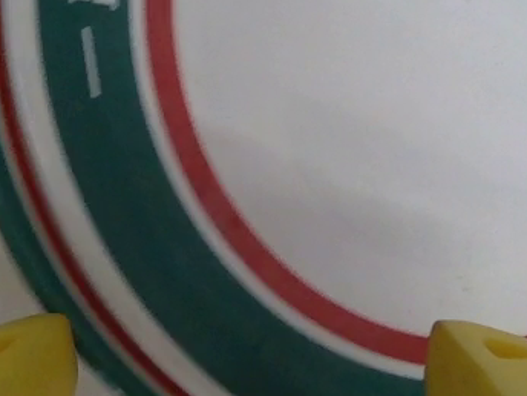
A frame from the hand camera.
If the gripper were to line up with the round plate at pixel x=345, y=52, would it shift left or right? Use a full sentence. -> Relative to the end effector, the round plate at pixel x=345, y=52 falls on the right.
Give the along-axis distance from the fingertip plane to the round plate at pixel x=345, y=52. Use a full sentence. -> Looking down the gripper's axis, the fingertips are behind the round plate at pixel x=345, y=52 by 4.4 centimeters.
